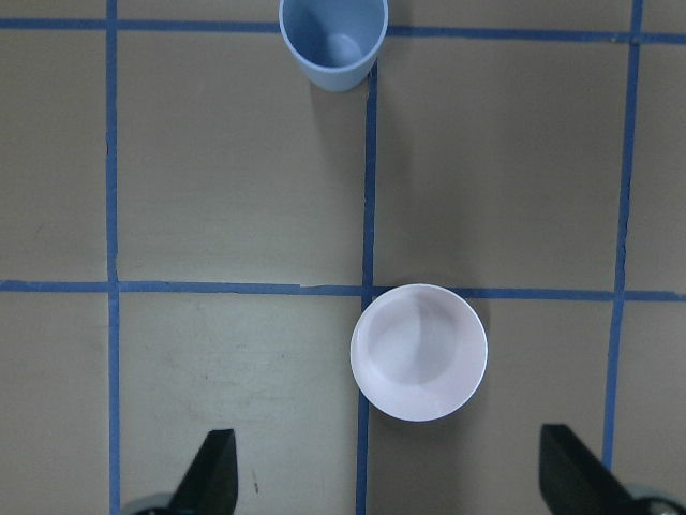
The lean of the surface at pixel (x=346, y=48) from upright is 87°.
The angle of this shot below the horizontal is 86°.
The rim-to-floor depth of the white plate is 4 cm.
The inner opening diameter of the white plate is 11 cm.
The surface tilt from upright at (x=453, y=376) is 22°.
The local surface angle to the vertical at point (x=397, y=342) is 89°.
